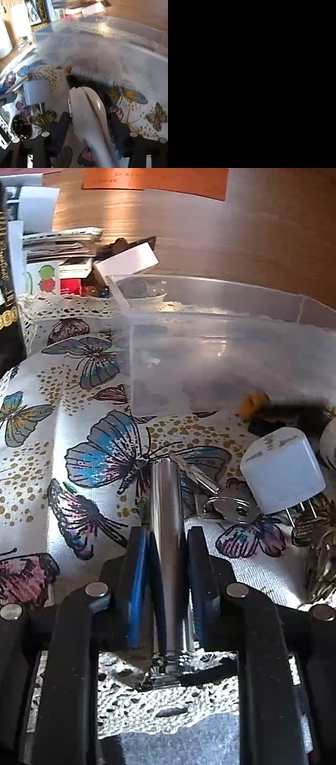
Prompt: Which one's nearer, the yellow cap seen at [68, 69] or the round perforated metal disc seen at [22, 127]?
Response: the round perforated metal disc

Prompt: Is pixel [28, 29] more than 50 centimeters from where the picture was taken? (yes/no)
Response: no

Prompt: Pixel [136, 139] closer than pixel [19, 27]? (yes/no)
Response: yes

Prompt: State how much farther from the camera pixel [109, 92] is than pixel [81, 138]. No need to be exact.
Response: about 5 centimeters

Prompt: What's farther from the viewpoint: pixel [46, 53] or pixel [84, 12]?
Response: pixel [84, 12]

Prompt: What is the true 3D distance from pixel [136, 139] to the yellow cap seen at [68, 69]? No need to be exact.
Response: about 14 centimeters

